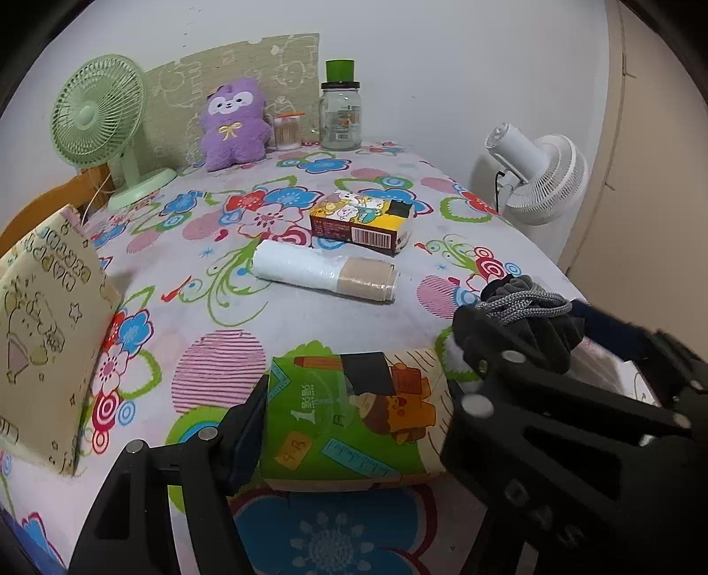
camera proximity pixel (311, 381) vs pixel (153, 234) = Pixel (311, 381)
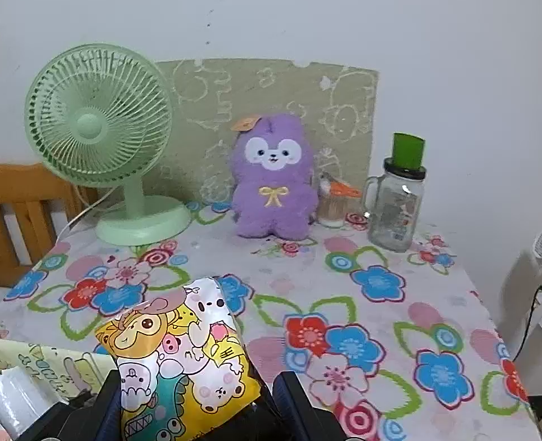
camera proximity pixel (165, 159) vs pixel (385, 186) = Pixel (385, 186)
